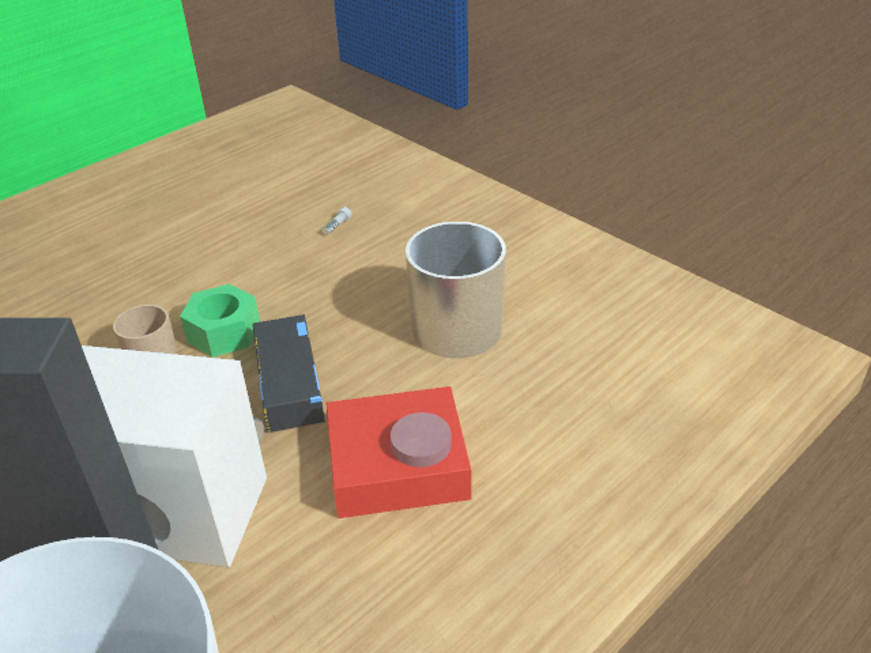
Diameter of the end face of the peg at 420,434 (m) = 0.029
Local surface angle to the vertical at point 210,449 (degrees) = 0
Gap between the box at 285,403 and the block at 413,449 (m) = 0.007
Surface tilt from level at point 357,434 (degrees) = 0
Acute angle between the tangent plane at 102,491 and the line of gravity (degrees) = 0
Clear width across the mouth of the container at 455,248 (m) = 0.051
